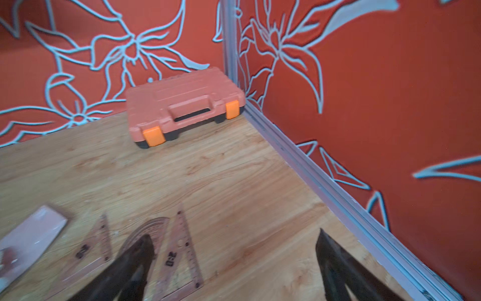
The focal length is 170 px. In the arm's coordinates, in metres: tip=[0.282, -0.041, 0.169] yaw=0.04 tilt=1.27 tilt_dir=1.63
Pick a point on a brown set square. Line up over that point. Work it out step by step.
Brown set square: at (179, 250)
Going straight down, the gripper lands at: (241, 291)
Offset right in the picture ≈ -0.086 m
Offset up in the picture ≈ 0.041 m
Picture right, in the arm's axes = (cos(yaw), sin(yaw)) = (cos(0.04), sin(0.04)) = (0.999, 0.040)
Picture up, in the arm's axes = (-sin(yaw), cos(yaw)) = (-0.040, 0.999)
Move = offset right × picture right + offset up × picture up = -0.086 × (0.999, 0.040) + 0.041 × (-0.040, 0.999) = (-0.088, 0.038) m
Target = tip + move = (0.282, -0.041) + (-0.088, 0.038) = (0.194, -0.003) m
Distance to move = √((-0.088)² + 0.038²) = 0.096 m
Already lined up (within 0.02 m)? 0.096 ≥ 0.02, so no
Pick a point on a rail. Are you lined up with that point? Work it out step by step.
Rail: at (325, 182)
Going straight down, the gripper lands at: (241, 291)
Offset right in the picture ≈ 0.181 m
Offset up in the picture ≈ 0.179 m
Picture right, in the arm's axes = (cos(yaw), sin(yaw)) = (cos(0.04), sin(0.04)) = (0.999, 0.040)
Picture up, in the arm's axes = (-sin(yaw), cos(yaw)) = (-0.040, 0.999)
Move = offset right × picture right + offset up × picture up = 0.181 × (0.999, 0.040) + 0.179 × (-0.040, 0.999) = (0.174, 0.186) m
Target = tip + move = (0.282, -0.041) + (0.174, 0.186) = (0.456, 0.145) m
Distance to move = √(0.174² + 0.186²) = 0.255 m
Lined up (within 0.02 m)? 0.255 ≥ 0.02, so no
